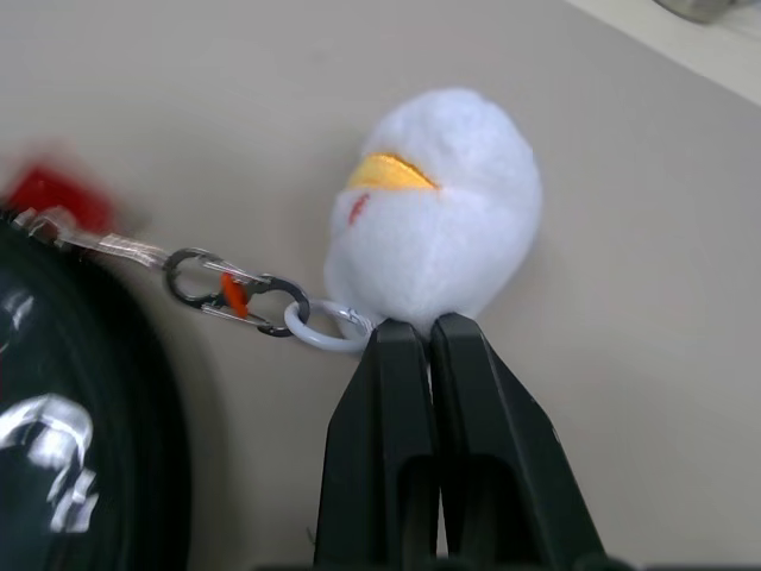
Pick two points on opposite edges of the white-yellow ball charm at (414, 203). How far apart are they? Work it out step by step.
Actual size ≈ 4.6 cm
Endpoints: (354, 171), (523, 261)
Size in pixels = sqrt((523 - 354)^2 + (261 - 171)^2) = 191 px
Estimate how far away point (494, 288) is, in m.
0.106
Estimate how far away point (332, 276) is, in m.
0.110
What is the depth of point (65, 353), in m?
0.104
